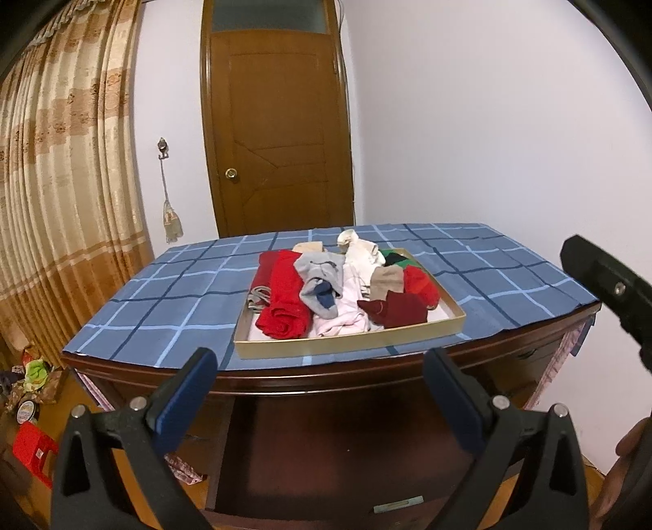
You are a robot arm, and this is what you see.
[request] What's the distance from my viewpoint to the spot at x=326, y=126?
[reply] 130.0 centimetres
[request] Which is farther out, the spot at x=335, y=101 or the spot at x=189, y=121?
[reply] the spot at x=335, y=101
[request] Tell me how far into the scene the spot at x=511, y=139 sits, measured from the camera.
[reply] 52.4 centimetres
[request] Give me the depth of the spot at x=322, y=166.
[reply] 140.4 centimetres
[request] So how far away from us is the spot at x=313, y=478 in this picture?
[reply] 26.3 centimetres
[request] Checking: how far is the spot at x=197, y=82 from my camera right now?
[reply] 91.3 centimetres
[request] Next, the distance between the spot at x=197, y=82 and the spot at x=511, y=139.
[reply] 146.7 centimetres
